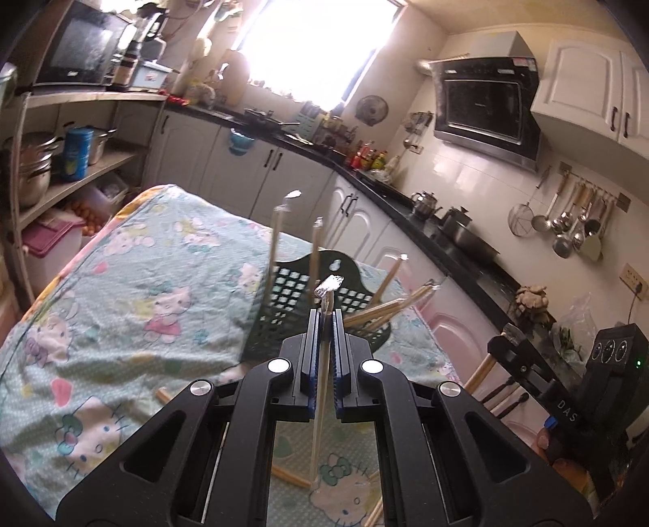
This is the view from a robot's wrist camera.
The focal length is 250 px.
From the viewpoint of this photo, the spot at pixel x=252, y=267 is 48.8 centimeters away.
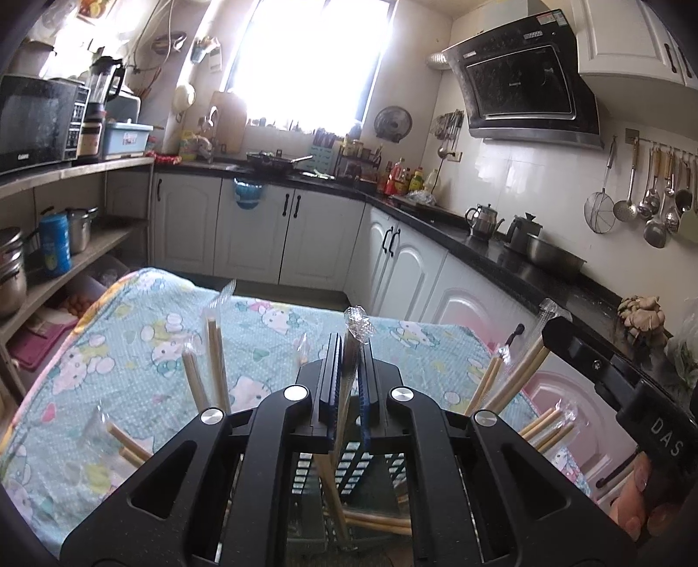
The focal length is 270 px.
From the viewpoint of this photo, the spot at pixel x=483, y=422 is 6.1 centimeters away.
